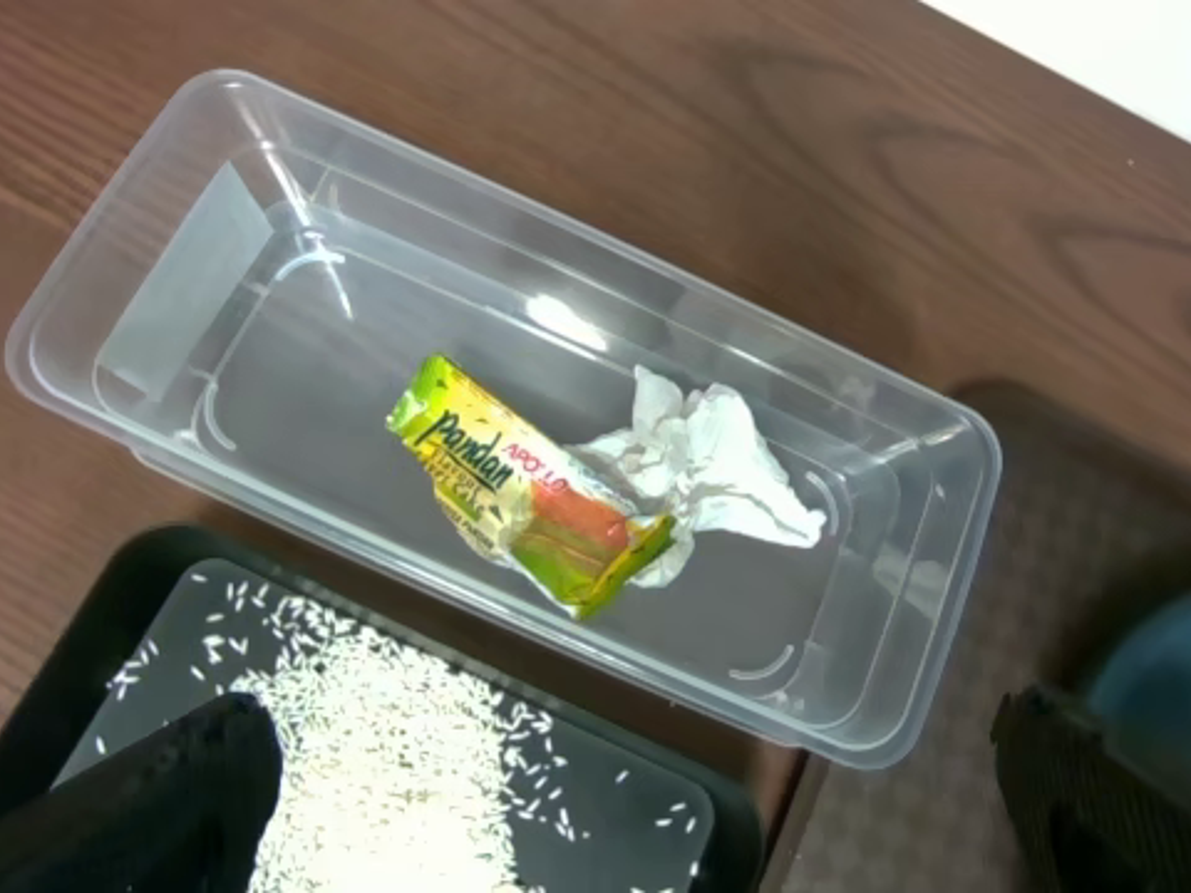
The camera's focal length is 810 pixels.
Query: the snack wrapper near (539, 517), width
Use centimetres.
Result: 5.5 cm
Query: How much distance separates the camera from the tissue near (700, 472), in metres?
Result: 0.340 m
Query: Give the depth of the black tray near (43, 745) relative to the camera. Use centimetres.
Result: 30.1 cm
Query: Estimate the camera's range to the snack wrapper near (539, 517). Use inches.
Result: 13.2 in
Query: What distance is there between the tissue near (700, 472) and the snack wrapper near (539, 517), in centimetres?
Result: 7.0 cm
